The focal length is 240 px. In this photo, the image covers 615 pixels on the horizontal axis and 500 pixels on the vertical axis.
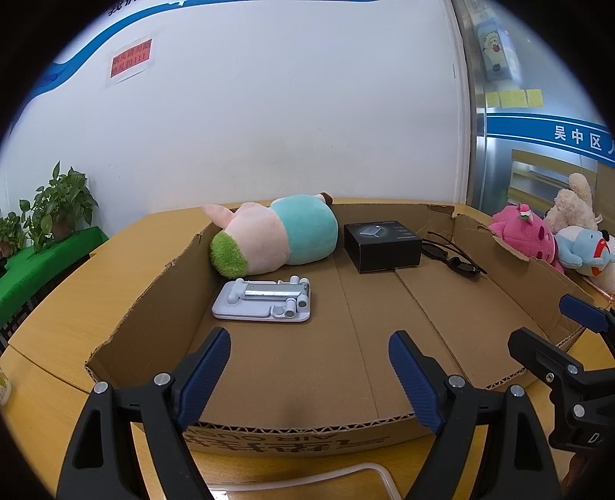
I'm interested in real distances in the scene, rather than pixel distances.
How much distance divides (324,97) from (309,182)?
323 millimetres

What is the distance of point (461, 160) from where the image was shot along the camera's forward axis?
778 millimetres

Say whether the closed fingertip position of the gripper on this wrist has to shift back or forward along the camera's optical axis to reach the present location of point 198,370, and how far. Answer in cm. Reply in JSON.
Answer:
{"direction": "back", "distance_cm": 5.3}

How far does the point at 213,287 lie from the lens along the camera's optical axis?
0.285m

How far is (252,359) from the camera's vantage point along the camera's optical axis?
19.6 cm

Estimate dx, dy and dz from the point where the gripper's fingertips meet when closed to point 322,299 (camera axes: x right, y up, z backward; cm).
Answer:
(1.6, -0.4, -14.6)

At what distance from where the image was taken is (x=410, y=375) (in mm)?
83

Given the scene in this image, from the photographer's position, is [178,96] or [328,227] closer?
[328,227]

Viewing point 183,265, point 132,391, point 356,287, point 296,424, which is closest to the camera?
point 132,391

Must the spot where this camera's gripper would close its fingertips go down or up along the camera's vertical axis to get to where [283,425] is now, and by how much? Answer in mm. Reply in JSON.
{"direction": "down", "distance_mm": 78}

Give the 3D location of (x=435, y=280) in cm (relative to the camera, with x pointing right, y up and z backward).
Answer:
(18.2, -1.9, -30.6)

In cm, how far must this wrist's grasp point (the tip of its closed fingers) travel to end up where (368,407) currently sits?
8.6

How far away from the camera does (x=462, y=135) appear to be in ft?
2.380

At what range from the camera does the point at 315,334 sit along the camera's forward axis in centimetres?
22.6

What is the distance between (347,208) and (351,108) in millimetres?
552

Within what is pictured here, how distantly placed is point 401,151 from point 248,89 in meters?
0.607

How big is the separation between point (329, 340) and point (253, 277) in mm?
145

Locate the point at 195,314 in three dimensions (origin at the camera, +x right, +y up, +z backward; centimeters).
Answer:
(-12.1, -5.0, -22.9)

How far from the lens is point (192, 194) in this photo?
79.8 centimetres

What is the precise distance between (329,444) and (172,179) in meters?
0.954

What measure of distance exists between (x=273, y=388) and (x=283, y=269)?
192 mm

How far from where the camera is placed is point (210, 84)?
60.6 cm

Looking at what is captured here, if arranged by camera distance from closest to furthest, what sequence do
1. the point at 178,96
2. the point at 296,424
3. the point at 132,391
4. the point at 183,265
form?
the point at 132,391
the point at 296,424
the point at 183,265
the point at 178,96

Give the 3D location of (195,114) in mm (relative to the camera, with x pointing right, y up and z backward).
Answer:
(-409, 553, -654)

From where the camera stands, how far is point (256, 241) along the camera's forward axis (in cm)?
28.5

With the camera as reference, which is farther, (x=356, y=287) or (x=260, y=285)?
(x=356, y=287)

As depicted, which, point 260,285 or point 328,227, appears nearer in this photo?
point 260,285
